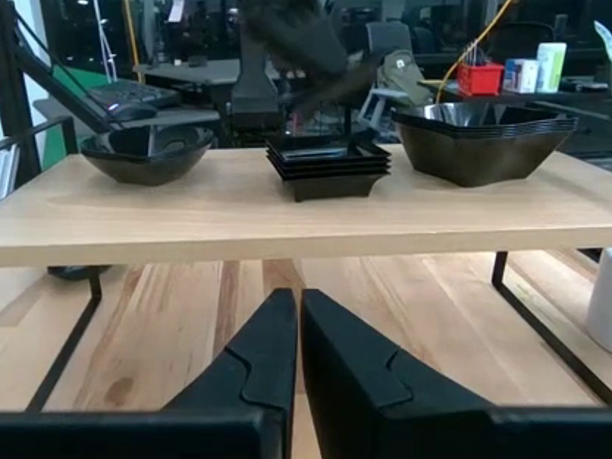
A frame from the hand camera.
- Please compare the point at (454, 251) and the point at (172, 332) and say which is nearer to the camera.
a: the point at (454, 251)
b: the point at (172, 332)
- a
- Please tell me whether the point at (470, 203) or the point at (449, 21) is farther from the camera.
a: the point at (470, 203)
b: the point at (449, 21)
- b
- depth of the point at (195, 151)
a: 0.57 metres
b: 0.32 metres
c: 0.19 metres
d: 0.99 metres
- b
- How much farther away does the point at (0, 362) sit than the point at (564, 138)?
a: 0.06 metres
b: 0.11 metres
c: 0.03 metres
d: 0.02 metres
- a
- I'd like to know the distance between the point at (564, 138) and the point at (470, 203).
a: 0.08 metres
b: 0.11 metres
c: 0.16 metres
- a
